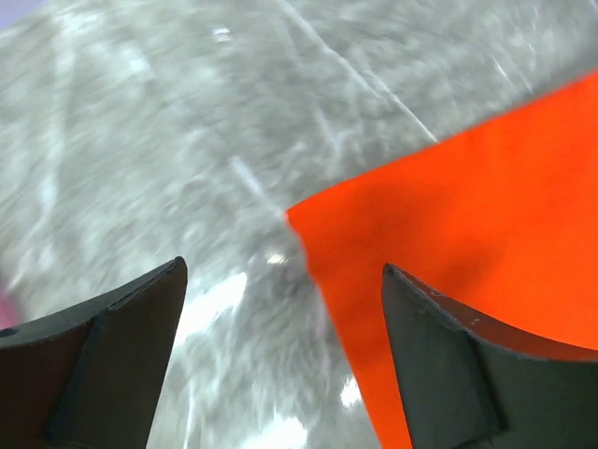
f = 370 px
### Need depth of the spot at pixel (x=323, y=236) from the camera. Roughly is fine.
9 inches

### The spot at pixel (x=291, y=143) — depth? Roughly is fine.
9 inches

### The spot at pixel (x=323, y=356) is how far from the spot at pixel (x=291, y=143)? Roughly is fine.
5 inches

### Which of these two is further from the camera: the spot at pixel (x=169, y=130), the spot at pixel (x=528, y=334)?
the spot at pixel (x=169, y=130)

### what depth is the spot at pixel (x=323, y=356) at
Roughly is fine.
9 inches

### How much distance separates the camera from the spot at pixel (x=259, y=216)? Roughly is fine.
9 inches

### Tell me how far into the scene the spot at pixel (x=172, y=112) sits, measured from the camera. Roughly is fine.
10 inches

